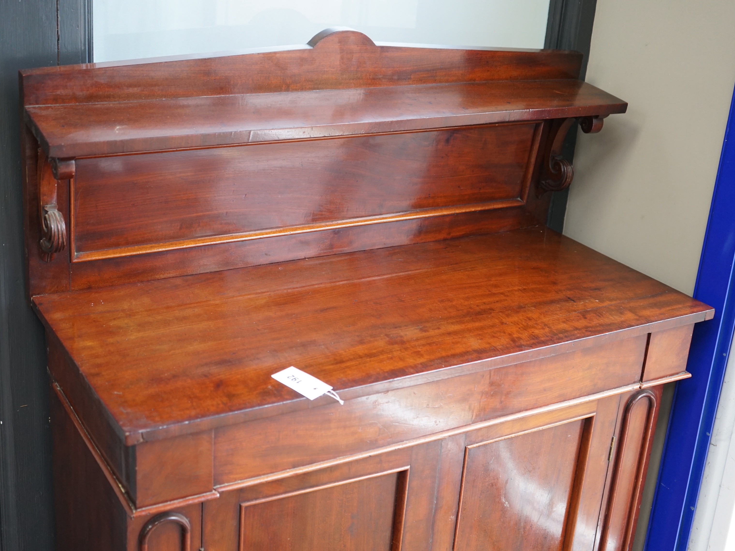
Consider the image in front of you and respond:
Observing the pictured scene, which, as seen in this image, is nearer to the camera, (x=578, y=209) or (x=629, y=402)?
(x=629, y=402)

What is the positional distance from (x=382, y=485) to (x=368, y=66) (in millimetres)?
875

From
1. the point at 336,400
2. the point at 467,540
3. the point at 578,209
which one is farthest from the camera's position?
the point at 578,209

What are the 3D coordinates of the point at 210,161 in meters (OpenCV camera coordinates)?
(-0.31, -0.23, 1.61)

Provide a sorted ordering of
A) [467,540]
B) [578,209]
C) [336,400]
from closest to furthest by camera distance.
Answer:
[336,400], [467,540], [578,209]

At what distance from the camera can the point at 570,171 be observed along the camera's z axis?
2013 mm

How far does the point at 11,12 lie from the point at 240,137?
45 cm

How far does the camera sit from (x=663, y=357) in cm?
176

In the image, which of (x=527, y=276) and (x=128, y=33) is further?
(x=527, y=276)

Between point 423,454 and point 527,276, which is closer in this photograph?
point 423,454

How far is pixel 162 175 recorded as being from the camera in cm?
157

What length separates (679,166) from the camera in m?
1.84

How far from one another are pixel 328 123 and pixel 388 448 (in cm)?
62

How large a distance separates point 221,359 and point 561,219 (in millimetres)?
1157

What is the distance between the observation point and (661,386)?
1.83 meters

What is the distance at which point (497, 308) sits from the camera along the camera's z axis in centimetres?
165

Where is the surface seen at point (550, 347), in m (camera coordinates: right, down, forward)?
(0.35, 0.14, 1.53)

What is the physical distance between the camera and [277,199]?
1.72 m

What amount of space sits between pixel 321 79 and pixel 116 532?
966 millimetres

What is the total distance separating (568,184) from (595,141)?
140mm

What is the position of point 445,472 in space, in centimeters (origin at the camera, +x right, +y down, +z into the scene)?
(15, 39, 157)

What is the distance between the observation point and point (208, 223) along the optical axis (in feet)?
5.48

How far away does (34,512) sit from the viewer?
1.79 m
